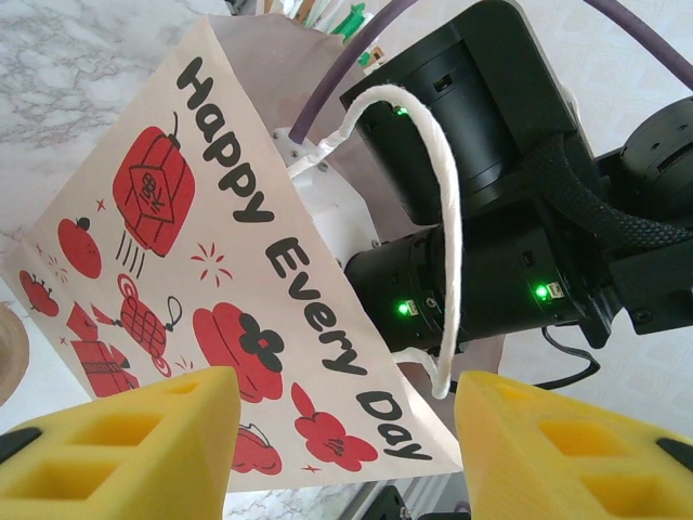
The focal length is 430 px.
For the red-printed paper bag at column 179, row 259, what's the left/right correction for the gripper? Answer in m. A rough figure will do. Answer in a sentence.
I need to move sideways to line up with the red-printed paper bag at column 179, row 259, and the move is 0.08 m left.
I need the approach-axis distance from the fingertips to the red-printed paper bag at column 179, row 259. Answer in m. A rough figure will do. Answer in a sentence.
The along-axis distance from the fingertips to the red-printed paper bag at column 179, row 259 works out to 0.09 m.
